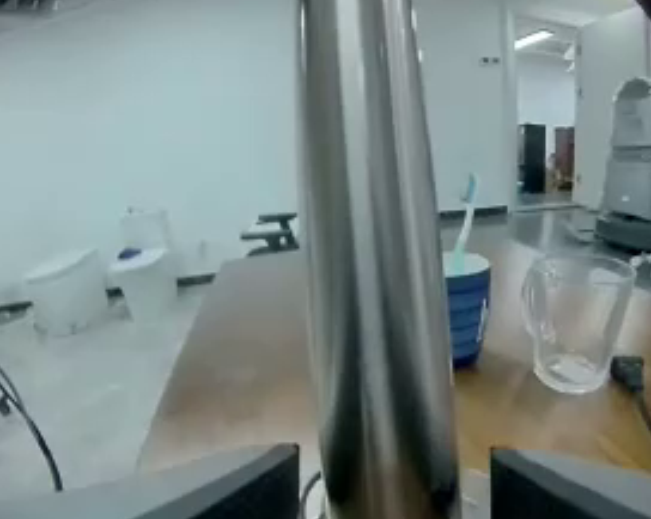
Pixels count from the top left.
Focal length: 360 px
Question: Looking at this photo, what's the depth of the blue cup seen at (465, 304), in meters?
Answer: The blue cup seen at (465, 304) sits about 0.276 meters away.

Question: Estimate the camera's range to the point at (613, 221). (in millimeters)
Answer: 1786 millimeters, roughly.

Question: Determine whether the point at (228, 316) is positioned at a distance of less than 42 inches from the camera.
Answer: Yep

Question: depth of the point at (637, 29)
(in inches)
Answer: It's 79.2 inches away.

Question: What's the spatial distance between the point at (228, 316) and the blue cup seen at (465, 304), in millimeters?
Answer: Roughly 330 millimeters in a straight line.

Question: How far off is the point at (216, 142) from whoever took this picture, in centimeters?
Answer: About 272.3 centimeters.

